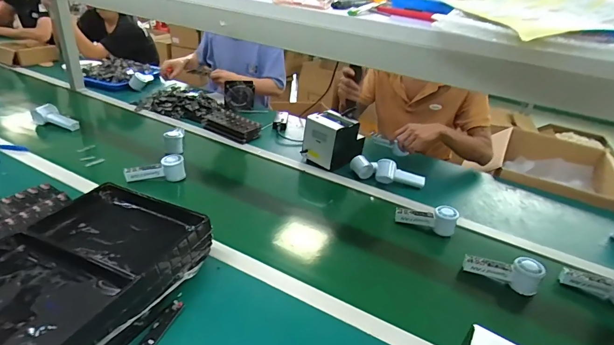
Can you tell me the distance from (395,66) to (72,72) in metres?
1.407

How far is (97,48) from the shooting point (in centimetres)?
184.1

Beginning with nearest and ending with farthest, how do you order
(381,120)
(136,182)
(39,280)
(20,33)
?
(39,280)
(136,182)
(381,120)
(20,33)

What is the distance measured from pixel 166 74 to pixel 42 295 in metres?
1.259

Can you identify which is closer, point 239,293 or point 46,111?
point 239,293

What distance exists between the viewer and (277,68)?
5.155 feet

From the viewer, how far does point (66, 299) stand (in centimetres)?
53.3

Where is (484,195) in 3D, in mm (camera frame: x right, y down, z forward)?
(560, 73, 1088)

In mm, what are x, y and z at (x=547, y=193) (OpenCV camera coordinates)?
(774, 67, 1112)

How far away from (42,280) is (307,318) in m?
0.442

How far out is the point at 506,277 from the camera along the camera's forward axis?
74.5 cm

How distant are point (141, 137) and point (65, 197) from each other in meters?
1.491

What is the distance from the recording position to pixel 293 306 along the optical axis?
644mm

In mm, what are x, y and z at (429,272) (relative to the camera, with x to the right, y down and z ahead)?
(292, 237, 823)

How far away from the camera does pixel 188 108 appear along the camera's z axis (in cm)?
133.6

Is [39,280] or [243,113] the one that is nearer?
[39,280]

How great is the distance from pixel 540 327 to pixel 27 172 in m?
1.277

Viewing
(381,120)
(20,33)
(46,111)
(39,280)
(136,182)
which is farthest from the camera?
(20,33)

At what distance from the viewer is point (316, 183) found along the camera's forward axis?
1097mm

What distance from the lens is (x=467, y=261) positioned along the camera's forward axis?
773 mm

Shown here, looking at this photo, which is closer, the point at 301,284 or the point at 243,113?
the point at 301,284

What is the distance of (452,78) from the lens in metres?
0.432

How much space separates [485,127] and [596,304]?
0.584 m
